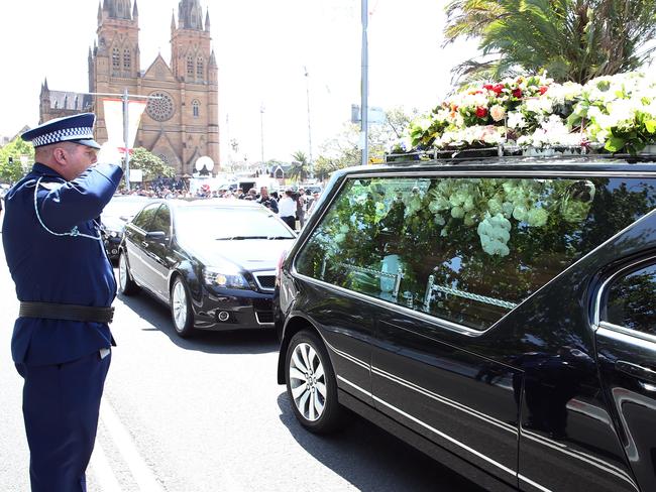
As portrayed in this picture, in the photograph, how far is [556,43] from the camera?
9.38 meters

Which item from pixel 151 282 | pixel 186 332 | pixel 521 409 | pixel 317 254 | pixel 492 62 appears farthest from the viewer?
pixel 492 62

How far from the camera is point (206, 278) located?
249 inches

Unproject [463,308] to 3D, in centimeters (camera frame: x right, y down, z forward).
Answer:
(66, 30, 295)

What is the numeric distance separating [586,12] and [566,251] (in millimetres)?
8136

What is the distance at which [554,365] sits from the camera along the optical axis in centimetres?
236

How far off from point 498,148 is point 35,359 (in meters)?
2.45

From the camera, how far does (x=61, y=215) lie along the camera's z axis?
2398mm

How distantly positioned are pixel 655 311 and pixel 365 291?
70.0 inches

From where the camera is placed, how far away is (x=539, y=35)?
941 centimetres

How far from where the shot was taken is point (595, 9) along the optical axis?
9172mm

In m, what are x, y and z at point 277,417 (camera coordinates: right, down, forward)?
(-0.37, 1.24, 4.41)

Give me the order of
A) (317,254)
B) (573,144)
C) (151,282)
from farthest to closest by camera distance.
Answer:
(151,282)
(317,254)
(573,144)

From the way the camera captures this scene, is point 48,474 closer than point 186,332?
Yes

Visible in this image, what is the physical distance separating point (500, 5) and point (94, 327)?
948cm

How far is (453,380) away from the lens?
282cm

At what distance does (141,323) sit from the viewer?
7.36m

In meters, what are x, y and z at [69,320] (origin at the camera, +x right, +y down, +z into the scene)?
(-1.10, 0.31, 2.58)

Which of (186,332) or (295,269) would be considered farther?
(186,332)

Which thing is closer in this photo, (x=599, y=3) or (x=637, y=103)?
(x=637, y=103)

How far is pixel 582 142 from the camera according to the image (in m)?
2.86

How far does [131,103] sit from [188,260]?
71.8 ft

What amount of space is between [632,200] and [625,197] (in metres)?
0.04
